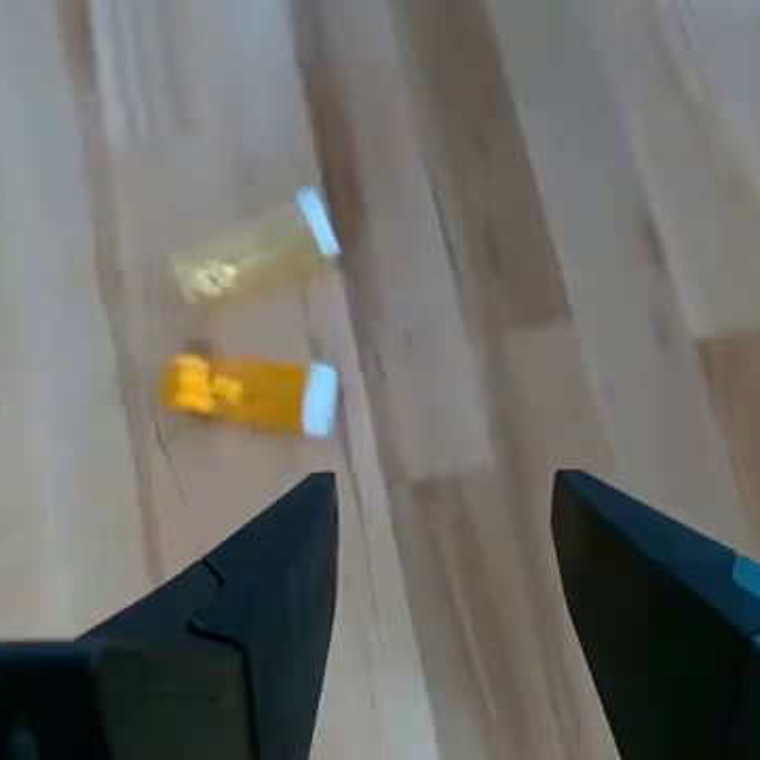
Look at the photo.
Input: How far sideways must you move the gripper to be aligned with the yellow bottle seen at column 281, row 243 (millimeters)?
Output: 57 mm to the left
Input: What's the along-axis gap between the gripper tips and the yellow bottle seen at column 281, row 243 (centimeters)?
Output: 19.1 cm
